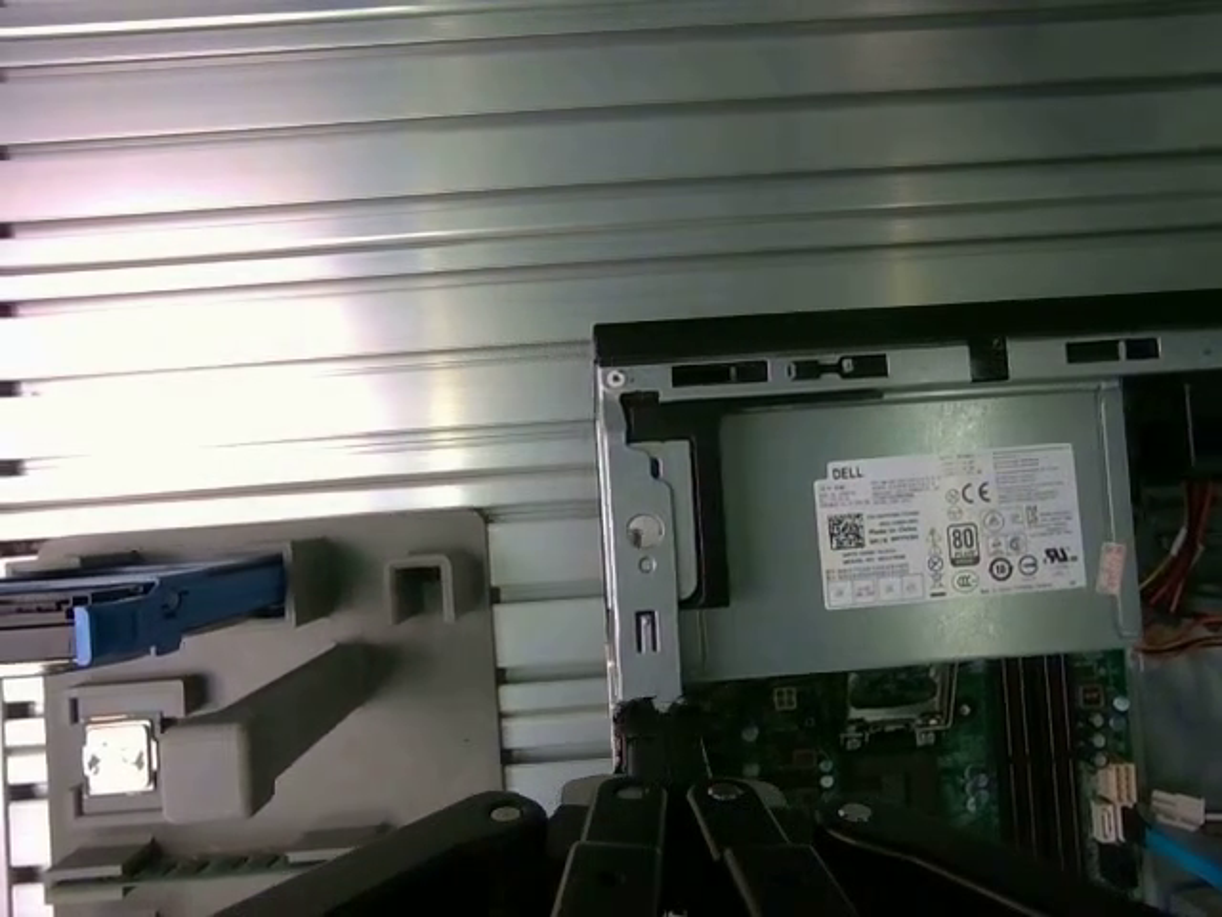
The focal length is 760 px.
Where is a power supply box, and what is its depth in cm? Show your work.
Location: (898, 574)
Opposite edges: (725, 543), (1127, 510)
Size in the image = sqrt((1127 - 725)^2 + (543 - 510)^2) = 403 px
Physical size: about 11.8 cm
Distance = focal length * physical size / size in the image = 760 * 11.8 / 403 = 22.3 cm
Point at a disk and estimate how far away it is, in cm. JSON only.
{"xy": [172, 597], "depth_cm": 24.2}
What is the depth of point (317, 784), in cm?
35.7
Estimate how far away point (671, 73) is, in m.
0.380
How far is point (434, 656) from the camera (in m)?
0.363
